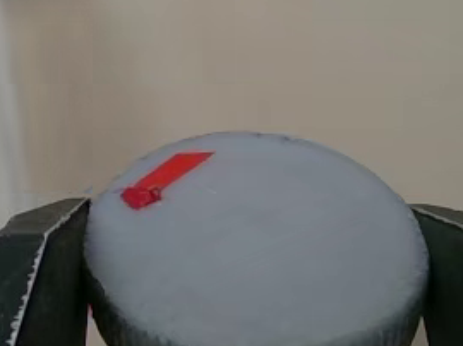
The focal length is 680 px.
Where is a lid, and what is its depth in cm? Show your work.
Pixel: (254, 264)
Edges: (90, 271), (427, 271)
Size in pixels = 427 - 90 = 337 px
Actual size ≈ 4.3 cm
Distance from the camera = focal length · actual size / size in pixels = 680 · 4.3 / 337 = 8.7 cm
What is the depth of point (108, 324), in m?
0.084
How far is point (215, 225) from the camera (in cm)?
9.3
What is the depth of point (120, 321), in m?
0.081
